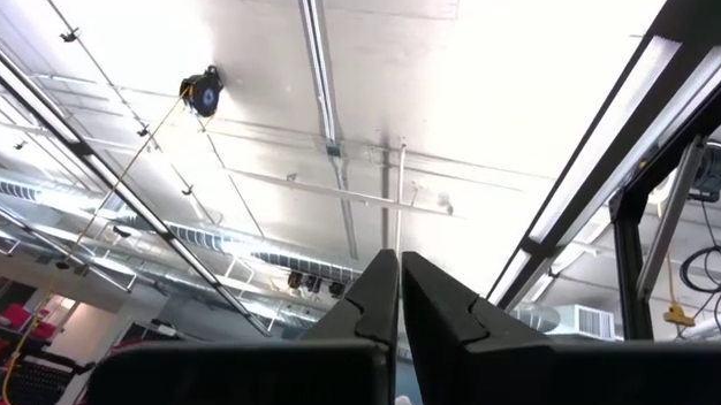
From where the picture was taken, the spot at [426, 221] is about 3.3 m away.
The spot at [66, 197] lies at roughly 4.7 m from the camera.
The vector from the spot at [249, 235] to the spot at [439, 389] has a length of 4.5 m.
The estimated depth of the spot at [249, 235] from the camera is 4.4 m.
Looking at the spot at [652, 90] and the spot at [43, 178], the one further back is the spot at [43, 178].
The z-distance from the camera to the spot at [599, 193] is 1.5 m.
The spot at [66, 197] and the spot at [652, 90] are 5.9 m apart.
